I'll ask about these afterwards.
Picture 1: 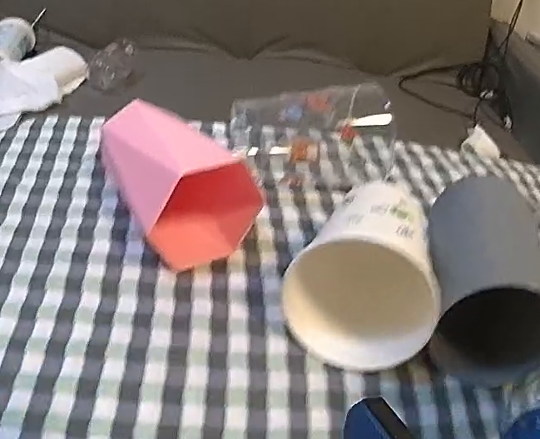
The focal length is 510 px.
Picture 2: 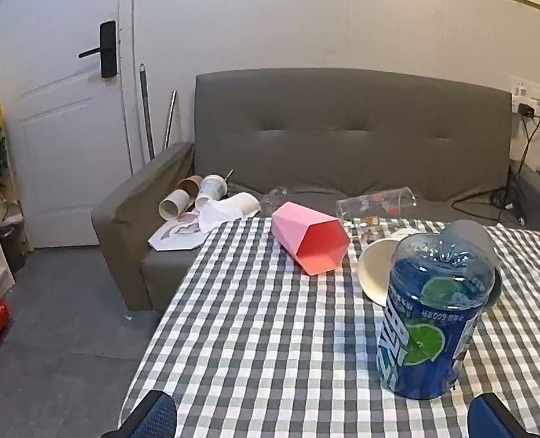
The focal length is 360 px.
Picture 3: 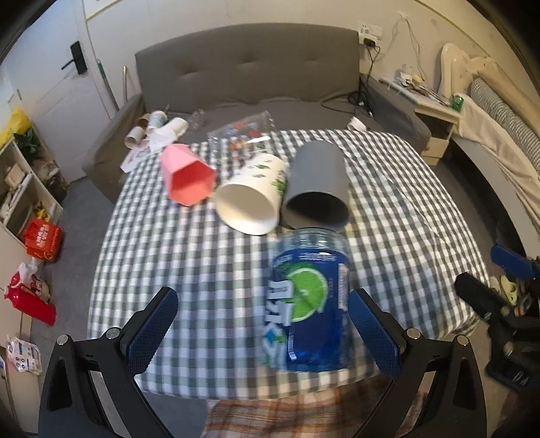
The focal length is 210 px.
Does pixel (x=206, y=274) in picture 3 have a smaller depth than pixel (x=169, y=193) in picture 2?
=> yes
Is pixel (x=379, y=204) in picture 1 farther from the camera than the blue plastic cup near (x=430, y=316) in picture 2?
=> yes
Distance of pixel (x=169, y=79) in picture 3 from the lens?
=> 75.7 cm
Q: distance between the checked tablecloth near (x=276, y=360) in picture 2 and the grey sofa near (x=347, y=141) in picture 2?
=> 102.5 cm
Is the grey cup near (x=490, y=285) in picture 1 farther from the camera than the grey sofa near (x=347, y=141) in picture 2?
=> no
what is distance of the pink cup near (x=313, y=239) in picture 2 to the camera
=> 37.8 cm
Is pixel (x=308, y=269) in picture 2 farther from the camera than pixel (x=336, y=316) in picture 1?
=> yes
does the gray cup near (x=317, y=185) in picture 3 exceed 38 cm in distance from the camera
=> no
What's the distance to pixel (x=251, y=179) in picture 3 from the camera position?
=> 19.7 cm
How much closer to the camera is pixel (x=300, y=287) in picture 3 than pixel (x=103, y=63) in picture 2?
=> 115.3 cm
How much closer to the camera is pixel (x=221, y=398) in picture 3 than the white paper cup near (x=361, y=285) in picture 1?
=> 8.1 cm
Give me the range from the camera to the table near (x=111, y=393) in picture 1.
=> 20.3 cm
